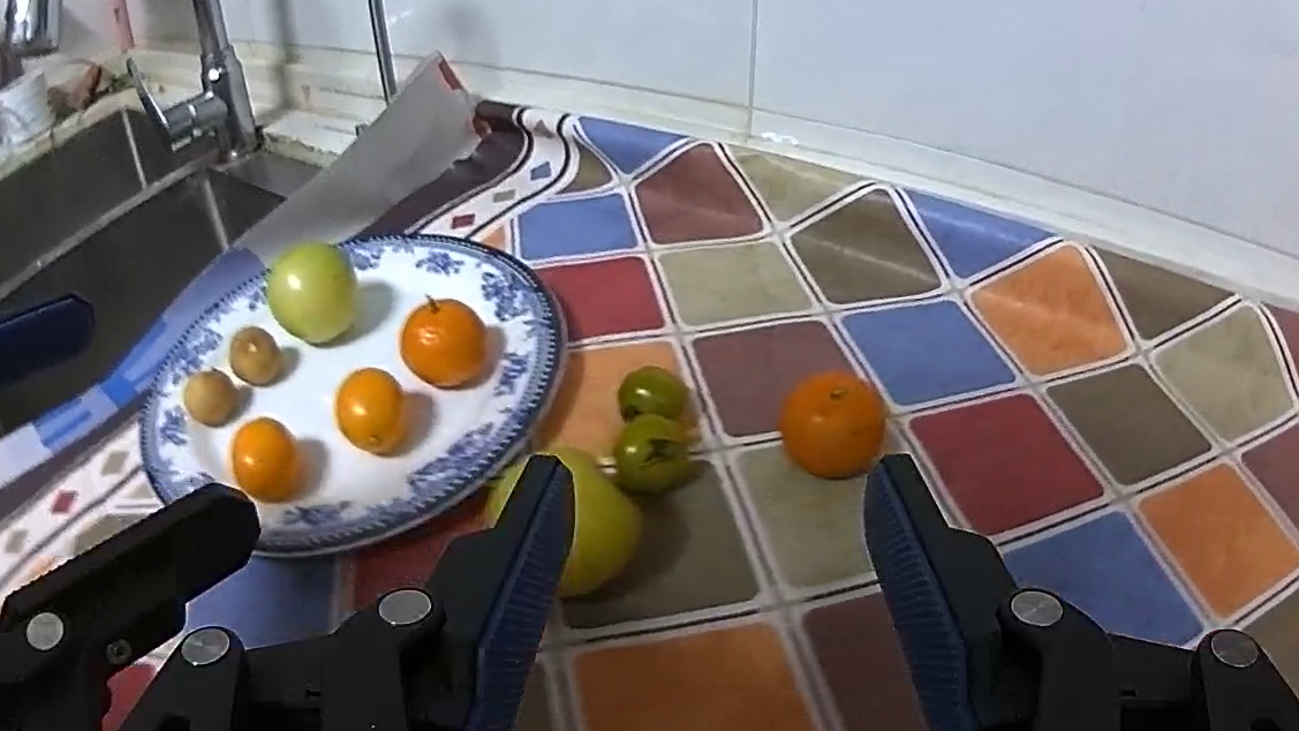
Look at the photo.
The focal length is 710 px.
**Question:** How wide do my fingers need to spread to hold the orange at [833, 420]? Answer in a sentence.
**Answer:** The real-world width of the orange at [833, 420] is close to 40 millimeters.

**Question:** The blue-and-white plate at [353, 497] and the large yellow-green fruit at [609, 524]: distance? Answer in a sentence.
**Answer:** The segment joining the blue-and-white plate at [353, 497] and the large yellow-green fruit at [609, 524] has a length of 114 millimeters.

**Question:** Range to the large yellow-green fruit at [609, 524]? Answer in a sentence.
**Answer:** The large yellow-green fruit at [609, 524] is at a depth of 211 millimeters.

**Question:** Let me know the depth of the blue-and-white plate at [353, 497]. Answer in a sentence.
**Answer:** In camera coordinates, the blue-and-white plate at [353, 497] has a depth of 243 millimeters.

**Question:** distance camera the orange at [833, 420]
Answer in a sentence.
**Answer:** In camera coordinates, the orange at [833, 420] has a depth of 261 millimeters.

